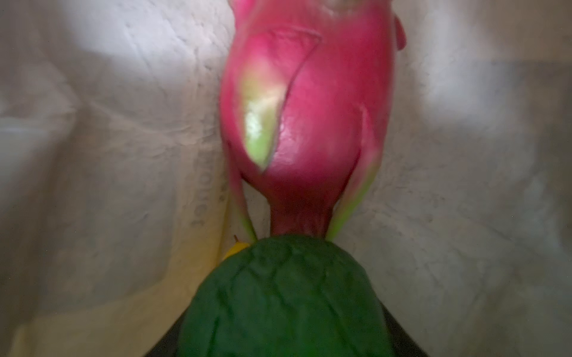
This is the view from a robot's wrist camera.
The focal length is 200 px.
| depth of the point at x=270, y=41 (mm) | 61 |
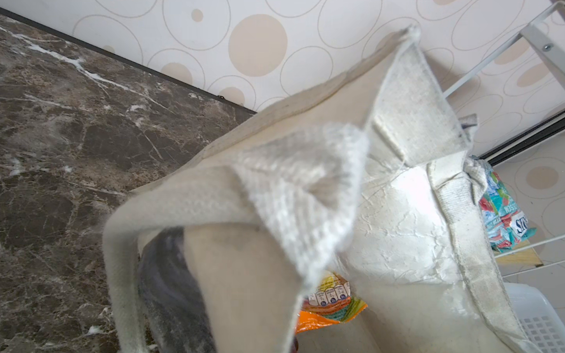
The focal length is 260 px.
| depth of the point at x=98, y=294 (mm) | 228 |
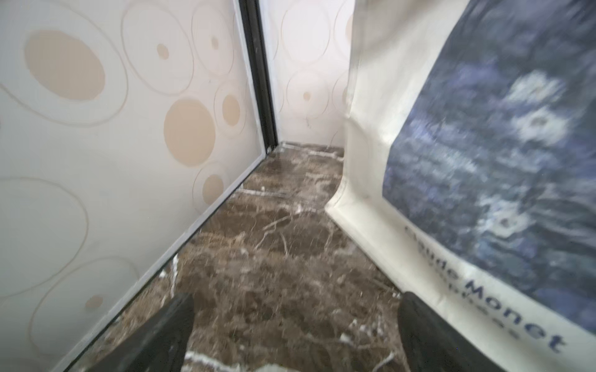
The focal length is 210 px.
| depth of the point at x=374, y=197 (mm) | 230 |
